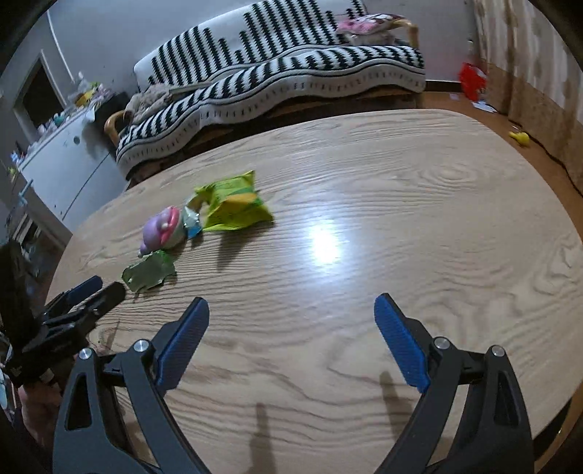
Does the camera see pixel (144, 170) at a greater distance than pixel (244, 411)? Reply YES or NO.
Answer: YES
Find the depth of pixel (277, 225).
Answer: 239 millimetres
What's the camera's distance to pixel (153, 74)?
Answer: 970 millimetres
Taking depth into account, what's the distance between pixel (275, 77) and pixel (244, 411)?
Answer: 984 millimetres
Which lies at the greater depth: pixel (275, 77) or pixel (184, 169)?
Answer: Pixel (275, 77)
